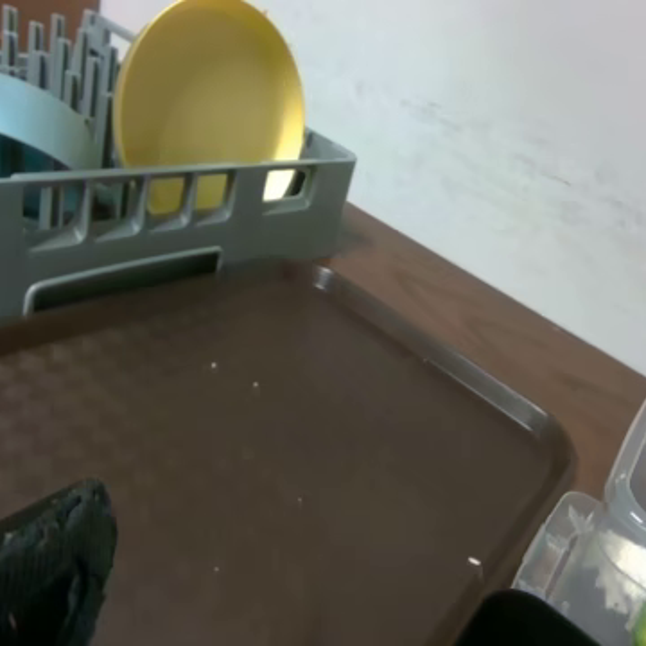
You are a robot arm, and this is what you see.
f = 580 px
Relative to the end effector, the brown serving tray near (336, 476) falls on the left.
For the fingertips to be even with the brown serving tray, the arm must advance 7.8 in.
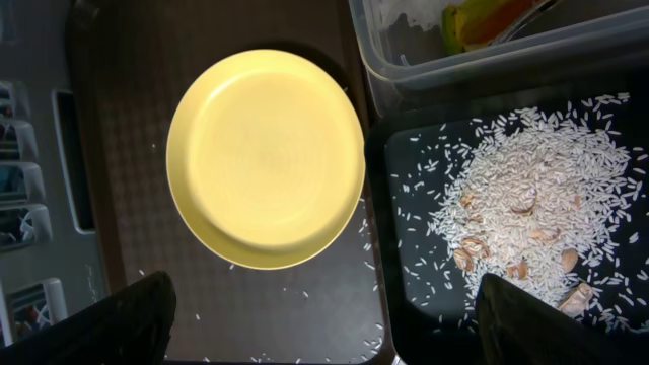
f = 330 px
Relative to the end effector, the black tray near (424, 345) falls on the right.
For the fingertips to be even with the black tray near (424, 345), the arm must advance 4.5 in.
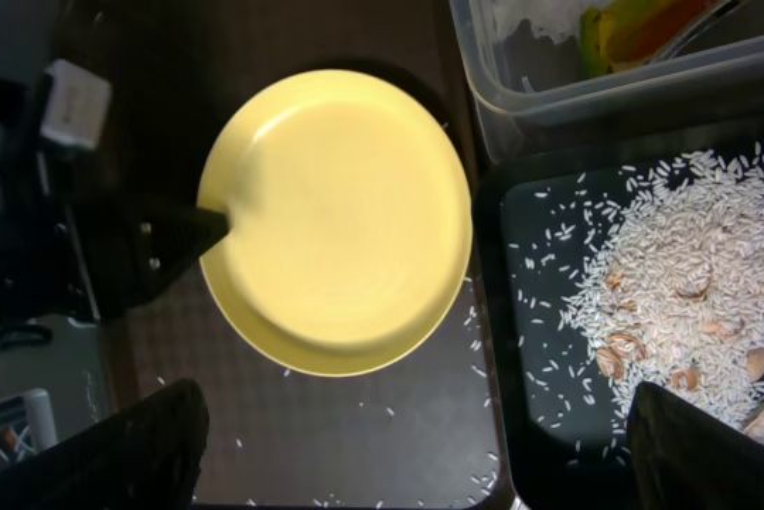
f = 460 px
Relative to the end effector, the black tray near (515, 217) falls on the right.
For the fingertips to be even with the black tray, the arm must advance 7.0 in.
